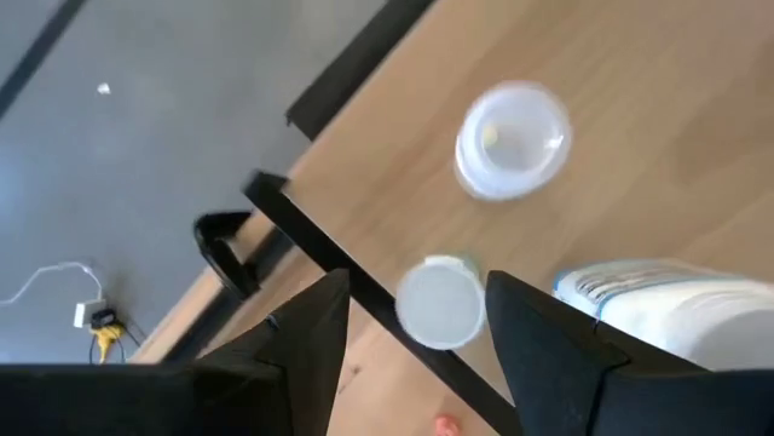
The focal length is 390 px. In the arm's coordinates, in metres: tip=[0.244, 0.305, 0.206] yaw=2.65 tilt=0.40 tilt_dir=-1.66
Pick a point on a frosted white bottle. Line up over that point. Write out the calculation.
Frosted white bottle: at (694, 309)
Where the gripper would land: (437, 266)
Gap right in the image ≈ 0.065 m
Gap up in the image ≈ -0.004 m
Image right, in the arm's axes = (cos(yaw), sin(yaw)) = (cos(2.65), sin(2.65)) = (-0.882, 0.472)
Image up, in the arm's axes = (-sin(yaw), cos(yaw)) = (-0.472, -0.882)
Move = gap right * image right + gap up * image up = 0.065 * (-0.882, 0.472) + (-0.004) * (-0.472, -0.882) = (-0.055, 0.034) m
Goal = tip + move = (0.244, 0.305) + (-0.055, 0.034) = (0.189, 0.339) m
Distance to move = sqrt((-0.055)^2 + 0.034^2) = 0.065 m
Lined up already (within 0.02 m)? 0.065 >= 0.02, so no
